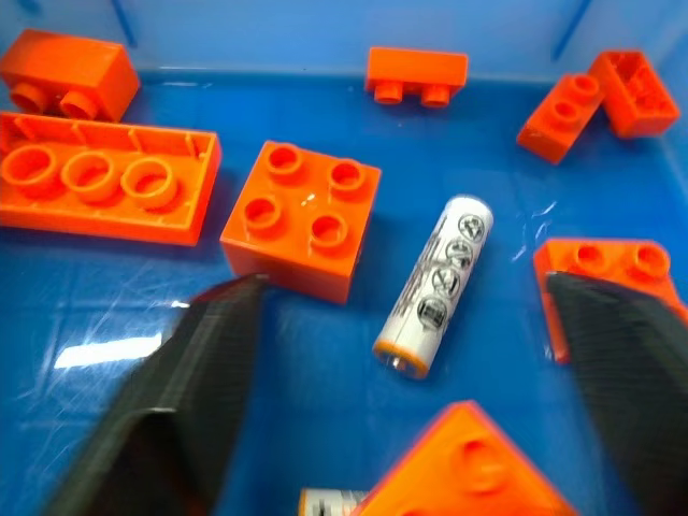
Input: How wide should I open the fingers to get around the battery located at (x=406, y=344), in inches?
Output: 0.5 in
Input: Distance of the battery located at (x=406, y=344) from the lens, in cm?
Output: 9.7 cm
